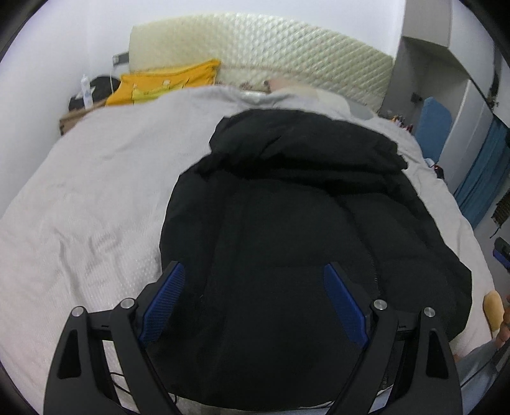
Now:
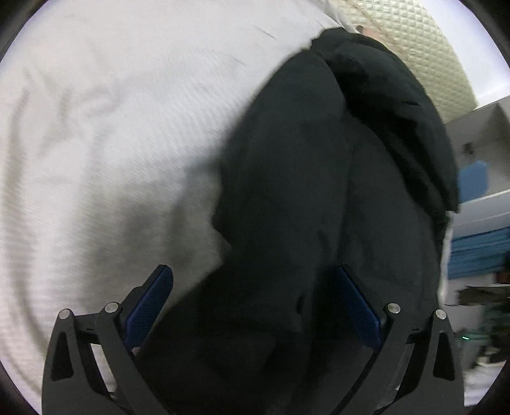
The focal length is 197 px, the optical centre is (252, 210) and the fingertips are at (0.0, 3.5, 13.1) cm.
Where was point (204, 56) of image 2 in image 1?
[152, 198]
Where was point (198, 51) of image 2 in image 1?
[148, 196]
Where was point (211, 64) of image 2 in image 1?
[156, 201]
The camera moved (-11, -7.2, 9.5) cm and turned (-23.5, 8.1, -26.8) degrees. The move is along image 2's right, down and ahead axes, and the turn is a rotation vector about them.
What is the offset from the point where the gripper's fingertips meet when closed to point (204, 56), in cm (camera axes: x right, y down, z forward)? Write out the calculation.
Same point in image 1: (152, 198)
Lens distortion: too large to triangulate
Estimated depth ≈ 13.9 cm
Right of the camera ≈ -4.5 cm
Down from the camera ≈ -14.5 cm
Offset = (right, down, depth) - fingertips = (-4.5, -14.5, 13.9) - (0.0, 3.5, 13.1) = (-4.5, -18.0, 0.8) cm
Would closing now pinch that exact spot? no
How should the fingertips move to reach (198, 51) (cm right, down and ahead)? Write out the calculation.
Same point in image 1: (148, 196)
Lens distortion: too large to triangulate
Estimated depth ≈ 13.7 cm
Right of the camera ≈ -5.2 cm
Down from the camera ≈ -15.2 cm
Offset = (right, down, depth) - fingertips = (-5.2, -15.2, 13.7) - (0.0, 3.5, 13.1) = (-5.2, -18.7, 0.6) cm
Would closing now pinch that exact spot? no
